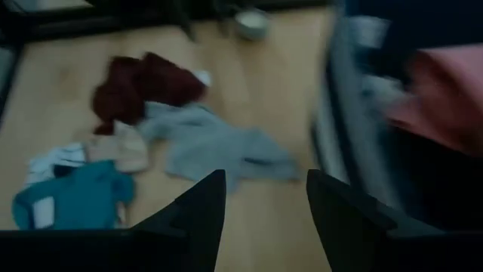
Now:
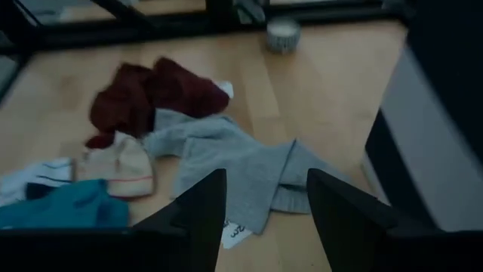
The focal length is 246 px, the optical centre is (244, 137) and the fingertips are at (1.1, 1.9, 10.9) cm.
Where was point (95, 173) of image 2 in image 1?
[104, 155]
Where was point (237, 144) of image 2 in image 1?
[213, 129]
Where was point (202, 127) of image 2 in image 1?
[185, 117]
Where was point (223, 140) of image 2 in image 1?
[202, 127]
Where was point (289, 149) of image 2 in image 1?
[253, 133]
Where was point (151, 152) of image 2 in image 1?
[145, 137]
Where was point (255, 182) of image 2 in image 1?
[227, 159]
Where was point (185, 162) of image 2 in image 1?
[173, 145]
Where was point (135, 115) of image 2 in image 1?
[129, 105]
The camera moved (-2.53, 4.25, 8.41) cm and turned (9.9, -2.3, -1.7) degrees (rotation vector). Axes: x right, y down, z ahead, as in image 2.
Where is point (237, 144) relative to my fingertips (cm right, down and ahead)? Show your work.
In image 1: (213, 129)
Lens distortion: small
Without the rotation = (213, 129) rotated by (-9.9, 2.3, 1.7) degrees = (222, 171)
Parallax in y = 171 - 144 = 27 px
Pixels from centre = 171 - 137 = 34 px
Depth = (focal length * move down - pixels from centre * move ahead) / parallax = (246 * 4.25 - 34 * 8.41) / 27 = (1045.5 - 285.94) / 27 = 759.56 / 27 = 28.1 cm
Right of the camera = (x - centre x) * depth / focal length = (237 - 244) * 28.1 / 246 = -0.8 cm
Down from the camera = (y - centre y) * depth / focal length = (144 - 137) * 28.1 / 246 = 0.8 cm
Offset = (right, down, depth) - fingertips = (-0.8, 0.8, 28.1) - (1.1, 1.9, 10.9) = (-1.9, -1.1, 17.2) cm
Would closing now pinch that exact spot? no
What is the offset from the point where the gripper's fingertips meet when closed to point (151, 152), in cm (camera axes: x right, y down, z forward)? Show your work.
In image 1: (145, 137)
Lens distortion: small
Without the rotation = (145, 137) rotated by (-9.9, 2.3, 1.7) degrees = (154, 177)
Parallax in y = 177 - 152 = 25 px
Pixels from centre = 177 - 137 = 40 px
Depth = (focal length * move down - pixels from centre * move ahead) / parallax = (246 * 4.25 - 40 * 8.41) / 25 = (1045.5 - 336.4) / 25 = 709.1 / 25 = 28.4 cm
Right of the camera = (x - centre x) * depth / focal length = (151 - 244) * 28.4 / 246 = -10.7 cm
Down from the camera = (y - centre y) * depth / focal length = (152 - 137) * 28.4 / 246 = 1.7 cm
Offset = (right, down, depth) - fingertips = (-10.7, 1.7, 28.4) - (1.1, 1.9, 10.9) = (-11.8, -0.2, 17.5) cm
Would closing now pinch that exact spot? no
